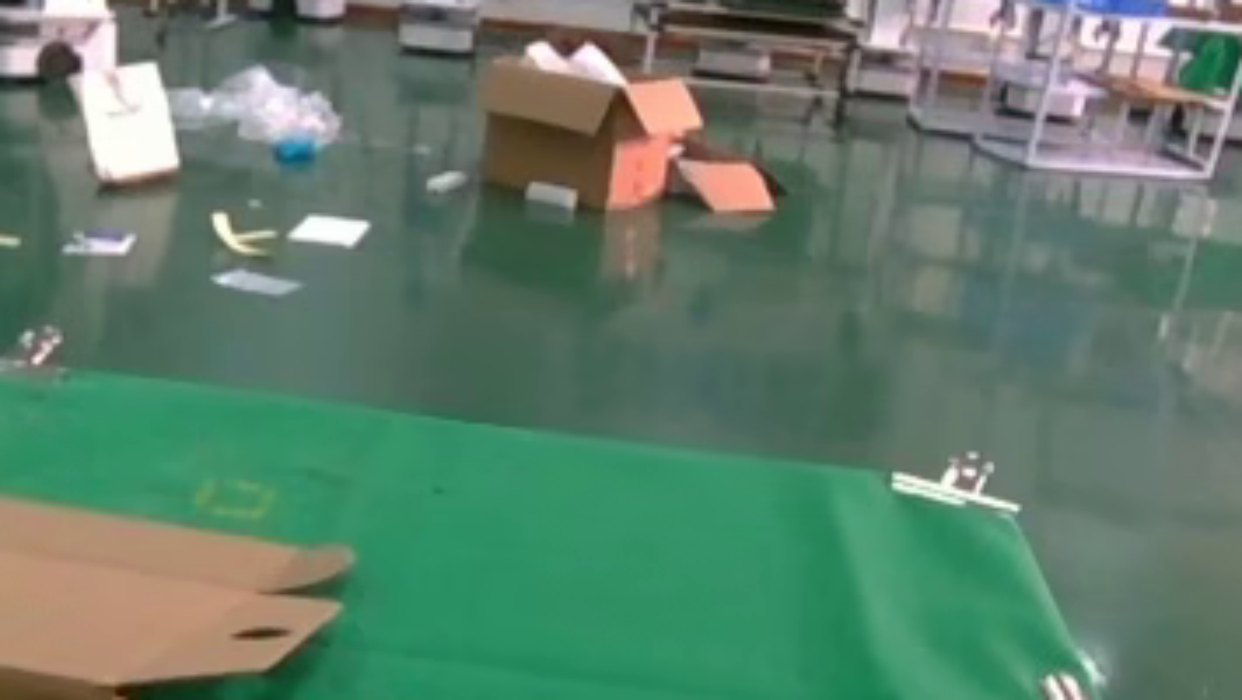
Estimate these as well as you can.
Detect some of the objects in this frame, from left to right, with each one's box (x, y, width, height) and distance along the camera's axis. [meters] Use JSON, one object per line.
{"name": "clear plastic bag", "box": [168, 66, 175, 81], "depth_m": 5.293}
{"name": "open brown cardboard box", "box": [479, 56, 224, 154], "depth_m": 4.456}

